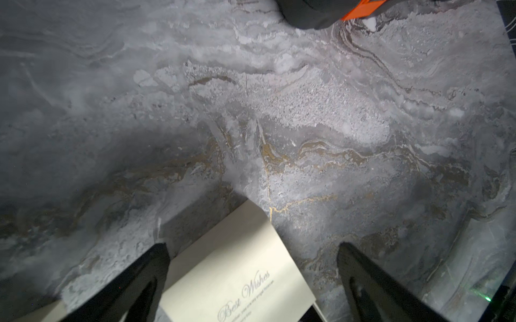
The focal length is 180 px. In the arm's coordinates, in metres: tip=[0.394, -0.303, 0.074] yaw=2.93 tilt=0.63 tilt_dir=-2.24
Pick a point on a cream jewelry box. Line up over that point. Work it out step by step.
Cream jewelry box: at (237, 264)
Spot straight below the gripper: (242, 236)
Offset right in the picture ≈ -0.003 m
Offset up in the picture ≈ -0.017 m
Picture right, in the arm's axes = (cos(yaw), sin(yaw)) = (cos(2.93), sin(2.93)) = (-0.978, 0.210)
Picture up, in the arm's axes = (-sin(yaw), cos(yaw)) = (-0.210, -0.978)
Move = offset right * picture right + offset up * picture up = -0.003 * (-0.978, 0.210) + (-0.017) * (-0.210, -0.978) = (0.007, 0.016) m
Goal = tip + move = (0.394, -0.303) + (0.007, 0.016) = (0.401, -0.287) m
Length of the move = sqrt(0.007^2 + 0.016^2) = 0.017 m
Already lined up (within 0.02 m)? 0.017 < 0.02, so yes
